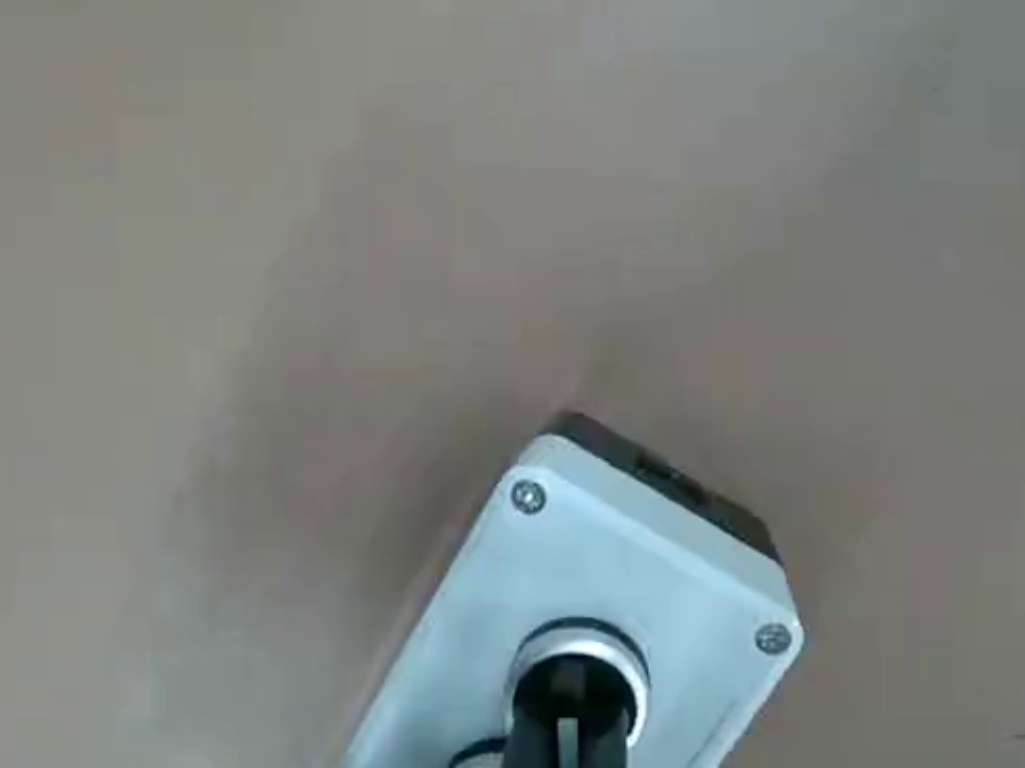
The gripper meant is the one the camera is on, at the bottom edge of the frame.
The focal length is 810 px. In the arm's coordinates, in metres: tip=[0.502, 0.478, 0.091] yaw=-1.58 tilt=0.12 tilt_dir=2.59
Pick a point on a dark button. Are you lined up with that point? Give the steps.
Dark button: at (578, 679)
Where the gripper would land: (611, 580)
Error right in the picture ≈ 0.000 m
Error up in the picture ≈ 0.011 m, after correcting for the viewing angle (in raw pixels, the point is below the landing spot)
Picture right, in the arm's axes = (cos(yaw), sin(yaw)) = (cos(-1.58), sin(-1.58)) = (-0.009, -1.000)
Picture up, in the arm's axes = (-sin(yaw), cos(yaw)) = (1.000, -0.009)
Move = error right × picture right + error up × picture up = 0.000 × (-0.009, -1.000) + 0.011 × (1.000, -0.009) = (0.011, 0.000) m
Goal = tip + move = (0.502, 0.478) + (0.011, 0.000) = (0.513, 0.478) m
Length of the move = √(0.011² + 0.000²) = 0.011 m
Lined up (within 0.02 m)? 0.011 < 0.02, so yes
